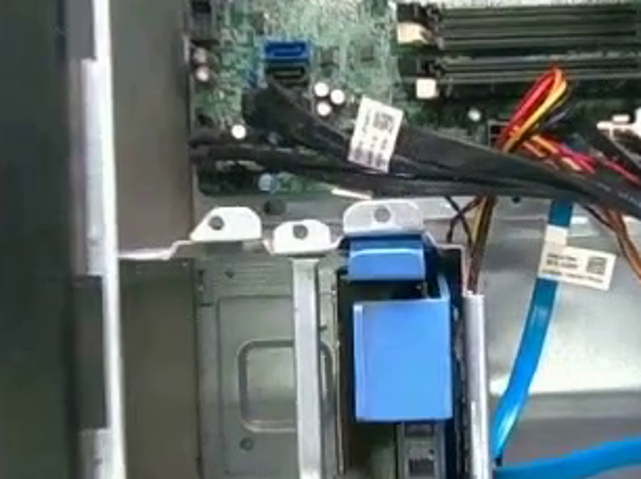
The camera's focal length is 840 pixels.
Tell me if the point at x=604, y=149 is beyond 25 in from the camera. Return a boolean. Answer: false
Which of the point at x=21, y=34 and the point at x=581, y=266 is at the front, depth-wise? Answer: the point at x=21, y=34
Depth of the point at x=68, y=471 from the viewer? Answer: 6.7 in
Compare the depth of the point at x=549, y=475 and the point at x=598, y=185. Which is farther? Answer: the point at x=598, y=185
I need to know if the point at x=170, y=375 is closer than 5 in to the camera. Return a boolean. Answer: false
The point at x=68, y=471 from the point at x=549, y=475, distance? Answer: 4.3 in
